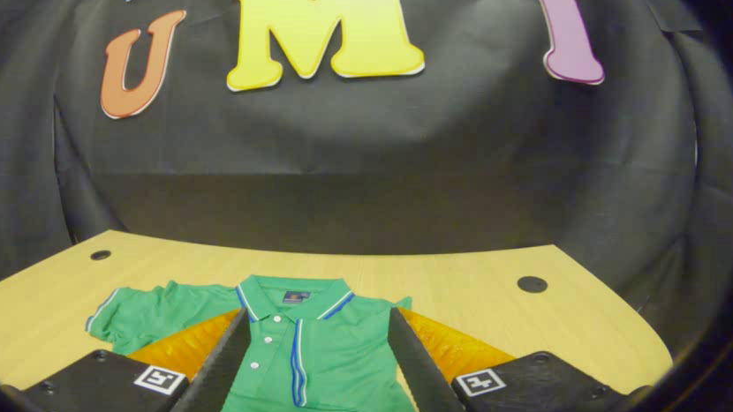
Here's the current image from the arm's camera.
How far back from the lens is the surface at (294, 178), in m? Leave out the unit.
0.461
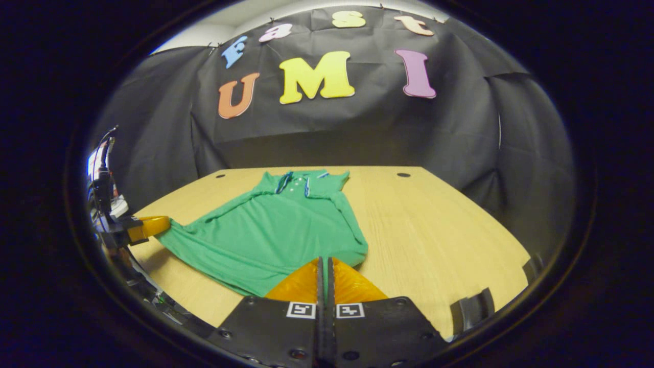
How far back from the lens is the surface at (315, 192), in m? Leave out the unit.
0.459
